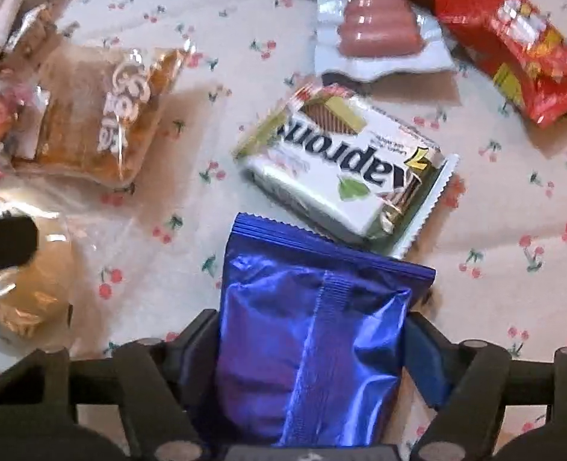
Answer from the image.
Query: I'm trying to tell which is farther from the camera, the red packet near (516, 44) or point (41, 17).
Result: Point (41, 17).
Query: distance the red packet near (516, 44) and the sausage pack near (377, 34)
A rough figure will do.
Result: 7 centimetres.
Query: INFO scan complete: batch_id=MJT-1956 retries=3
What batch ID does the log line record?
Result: MJT-1956
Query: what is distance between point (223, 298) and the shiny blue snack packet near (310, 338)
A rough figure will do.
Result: 3 centimetres.
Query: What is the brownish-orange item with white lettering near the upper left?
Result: A wrapped packet labelled Cola
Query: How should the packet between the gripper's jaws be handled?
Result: Hold it with light, even pressure so the wrapper doesn't burst and the contents aren't crushed.
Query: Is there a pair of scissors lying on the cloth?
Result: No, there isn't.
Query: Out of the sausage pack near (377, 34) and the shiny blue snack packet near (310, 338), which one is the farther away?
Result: The sausage pack.
